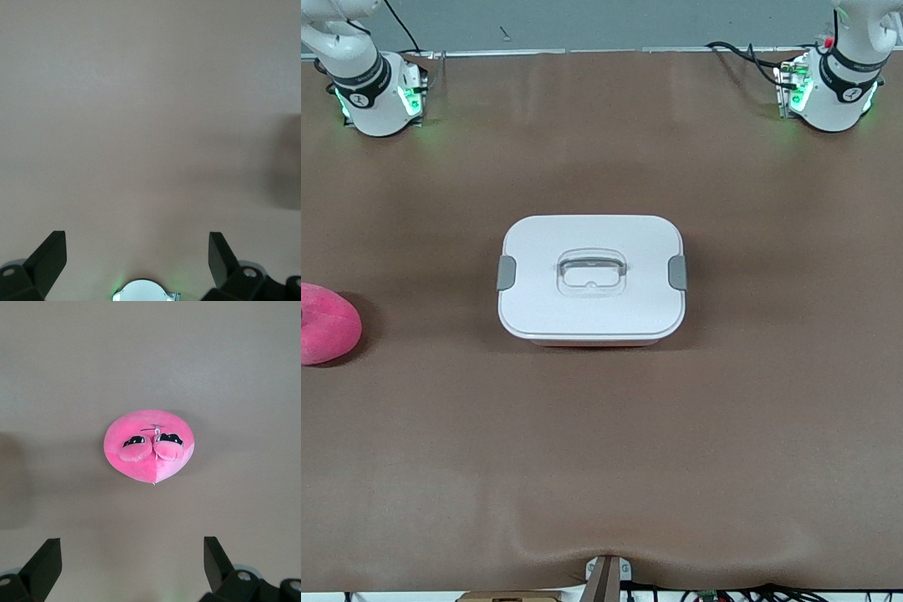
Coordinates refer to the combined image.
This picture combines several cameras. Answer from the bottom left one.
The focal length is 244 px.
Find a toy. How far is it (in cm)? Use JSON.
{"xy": [149, 451], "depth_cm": 40.6}
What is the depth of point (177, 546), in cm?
64.1
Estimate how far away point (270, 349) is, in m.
0.54
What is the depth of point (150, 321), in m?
0.54
